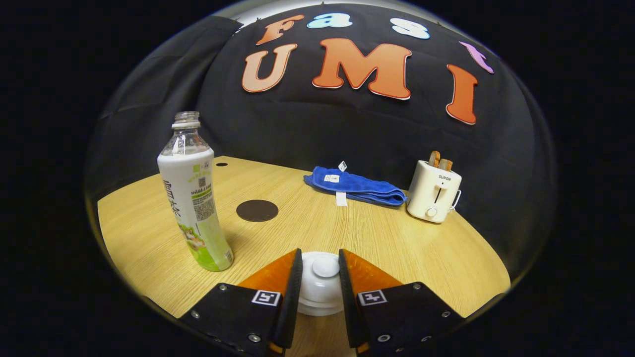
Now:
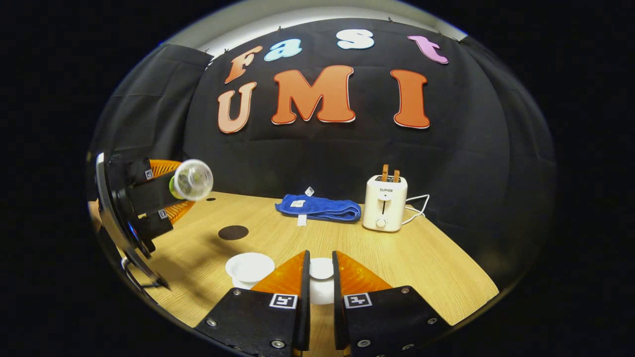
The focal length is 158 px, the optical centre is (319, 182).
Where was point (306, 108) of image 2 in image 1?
[357, 76]
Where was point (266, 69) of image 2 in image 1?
[309, 35]
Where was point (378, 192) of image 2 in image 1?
[436, 179]
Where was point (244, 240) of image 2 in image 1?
[277, 221]
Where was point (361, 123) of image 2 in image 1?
[414, 104]
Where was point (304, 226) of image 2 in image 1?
[346, 207]
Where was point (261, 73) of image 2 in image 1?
[303, 38]
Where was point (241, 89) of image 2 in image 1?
[276, 49]
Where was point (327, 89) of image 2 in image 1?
[382, 62]
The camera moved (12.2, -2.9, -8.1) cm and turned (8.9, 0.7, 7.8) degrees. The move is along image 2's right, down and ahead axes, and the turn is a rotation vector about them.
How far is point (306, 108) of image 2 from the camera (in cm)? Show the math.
Same point in image 1: (357, 76)
Lens distortion: too large to triangulate
Estimated depth ≈ 55.4 cm
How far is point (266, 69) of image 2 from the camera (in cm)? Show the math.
Same point in image 1: (309, 35)
Lens distortion: too large to triangulate
Estimated depth ≈ 55.4 cm
